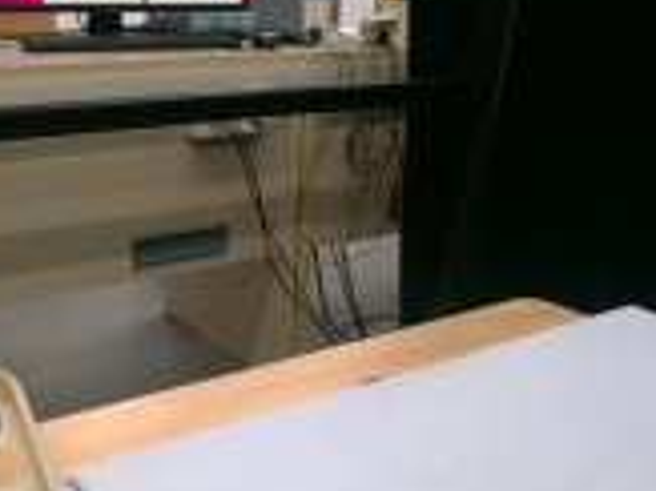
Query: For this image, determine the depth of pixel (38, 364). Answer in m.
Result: about 2.013 metres
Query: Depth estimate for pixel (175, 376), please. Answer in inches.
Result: about 78.5 inches
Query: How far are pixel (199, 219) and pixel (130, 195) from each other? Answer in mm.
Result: about 163 millimetres
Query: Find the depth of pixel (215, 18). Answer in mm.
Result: about 2033 millimetres
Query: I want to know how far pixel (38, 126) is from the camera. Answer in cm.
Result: about 114.9 centimetres
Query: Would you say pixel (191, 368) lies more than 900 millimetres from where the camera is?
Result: yes
